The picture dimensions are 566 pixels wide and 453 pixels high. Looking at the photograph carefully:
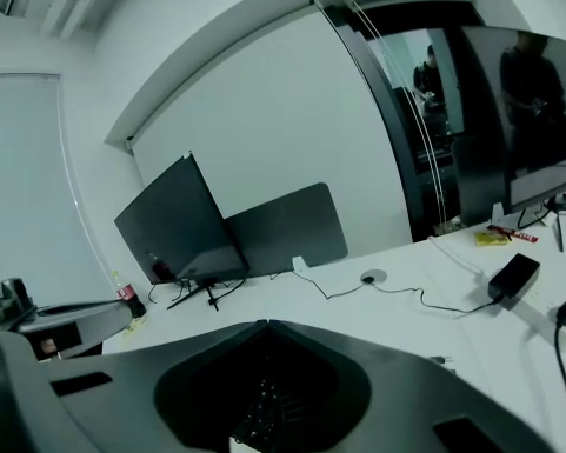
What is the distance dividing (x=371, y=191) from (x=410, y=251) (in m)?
0.28

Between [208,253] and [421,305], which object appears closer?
[421,305]

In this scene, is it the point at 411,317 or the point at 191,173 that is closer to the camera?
the point at 411,317

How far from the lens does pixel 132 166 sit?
940mm

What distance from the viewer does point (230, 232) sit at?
47.6 centimetres

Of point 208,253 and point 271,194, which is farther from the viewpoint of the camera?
point 271,194

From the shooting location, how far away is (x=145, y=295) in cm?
81.6

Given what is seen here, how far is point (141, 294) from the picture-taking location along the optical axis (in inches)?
31.58

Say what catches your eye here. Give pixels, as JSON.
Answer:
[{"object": "keyboard", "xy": [264, 406]}]

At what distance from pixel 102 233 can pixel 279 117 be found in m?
1.08

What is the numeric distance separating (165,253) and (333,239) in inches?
23.97

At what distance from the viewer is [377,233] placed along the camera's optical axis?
2.215 feet

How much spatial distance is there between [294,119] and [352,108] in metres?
0.22

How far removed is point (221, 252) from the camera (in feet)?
1.64

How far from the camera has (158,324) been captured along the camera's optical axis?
53.8 cm

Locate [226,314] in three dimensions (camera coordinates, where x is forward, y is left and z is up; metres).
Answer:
(0.483, 0.168, -0.266)

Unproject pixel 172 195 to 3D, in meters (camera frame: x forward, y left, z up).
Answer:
(0.470, 0.327, 0.095)

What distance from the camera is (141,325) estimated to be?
563mm
